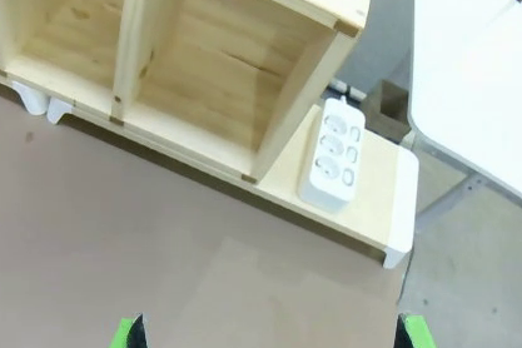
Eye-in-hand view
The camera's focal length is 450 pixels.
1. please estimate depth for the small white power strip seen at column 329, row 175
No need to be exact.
Roughly 60 cm from the viewpoint.
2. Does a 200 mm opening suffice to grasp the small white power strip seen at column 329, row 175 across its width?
yes
